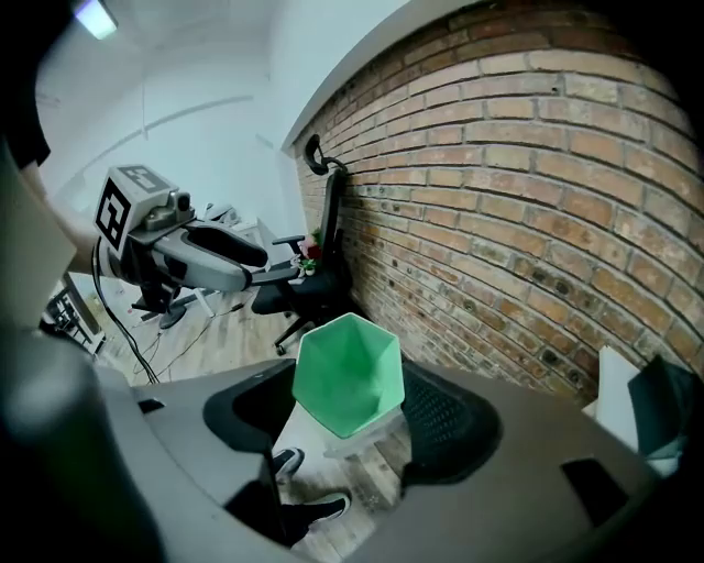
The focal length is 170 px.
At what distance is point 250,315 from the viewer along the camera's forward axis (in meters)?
1.484

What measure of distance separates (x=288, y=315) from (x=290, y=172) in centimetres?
154.2

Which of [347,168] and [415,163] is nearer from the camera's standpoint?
[415,163]

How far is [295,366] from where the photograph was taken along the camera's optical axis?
0.287 ft

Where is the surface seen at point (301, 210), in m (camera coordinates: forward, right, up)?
(1.862, -0.568, 0.833)

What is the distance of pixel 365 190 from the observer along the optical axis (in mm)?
738

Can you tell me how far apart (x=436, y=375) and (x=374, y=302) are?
0.984 metres

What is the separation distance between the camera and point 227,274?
130 mm

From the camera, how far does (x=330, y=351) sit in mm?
105

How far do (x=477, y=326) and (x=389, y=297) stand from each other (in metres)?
0.462

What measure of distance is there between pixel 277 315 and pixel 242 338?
371 mm

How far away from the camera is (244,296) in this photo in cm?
176.4

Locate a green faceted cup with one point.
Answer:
(348, 374)

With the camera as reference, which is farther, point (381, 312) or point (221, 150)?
point (221, 150)

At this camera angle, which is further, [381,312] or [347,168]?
[381,312]

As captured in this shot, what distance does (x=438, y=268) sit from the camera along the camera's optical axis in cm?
53.5

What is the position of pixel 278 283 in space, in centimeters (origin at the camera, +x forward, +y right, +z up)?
(68.6, -30.4, -1.2)

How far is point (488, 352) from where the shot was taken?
428mm
